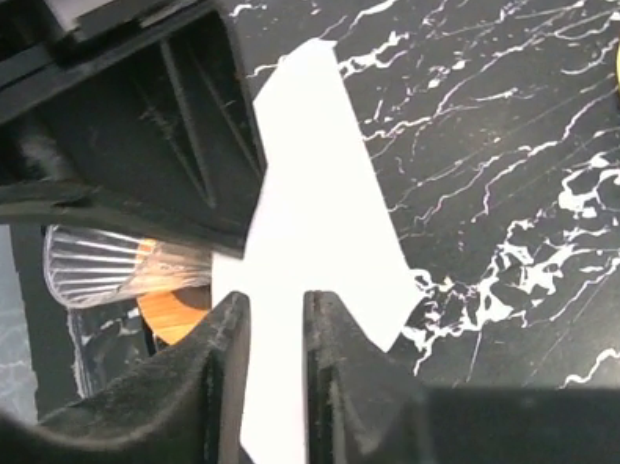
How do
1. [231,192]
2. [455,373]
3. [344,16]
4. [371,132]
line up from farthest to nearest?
[344,16] > [371,132] > [455,373] > [231,192]

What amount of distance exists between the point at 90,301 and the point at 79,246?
44mm

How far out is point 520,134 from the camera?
1.348ft

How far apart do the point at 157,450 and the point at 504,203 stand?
0.364 metres

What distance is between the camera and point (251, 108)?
0.177m

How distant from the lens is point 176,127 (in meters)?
0.162

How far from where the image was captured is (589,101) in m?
0.398

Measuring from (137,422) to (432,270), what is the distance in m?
0.351

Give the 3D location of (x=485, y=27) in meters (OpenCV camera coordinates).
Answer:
(0.128, -0.150, 0.450)

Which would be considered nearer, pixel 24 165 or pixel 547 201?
pixel 24 165

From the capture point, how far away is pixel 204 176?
167mm

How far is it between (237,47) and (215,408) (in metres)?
0.099

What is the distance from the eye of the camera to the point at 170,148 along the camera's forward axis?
16.2cm

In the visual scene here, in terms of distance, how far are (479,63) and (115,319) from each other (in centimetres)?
35.1

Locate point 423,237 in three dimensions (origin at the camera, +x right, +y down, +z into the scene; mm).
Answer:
(76, 4, 416)

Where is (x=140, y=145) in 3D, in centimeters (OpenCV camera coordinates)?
(-4.3, -2.2, 15.6)

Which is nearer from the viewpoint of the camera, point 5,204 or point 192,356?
point 192,356

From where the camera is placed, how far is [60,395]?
0.509 m

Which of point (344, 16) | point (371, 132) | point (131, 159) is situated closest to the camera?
point (131, 159)

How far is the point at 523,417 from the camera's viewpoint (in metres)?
0.034

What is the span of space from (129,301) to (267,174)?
0.363 m

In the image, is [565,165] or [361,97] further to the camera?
[361,97]

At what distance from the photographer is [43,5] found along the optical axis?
0.120 m
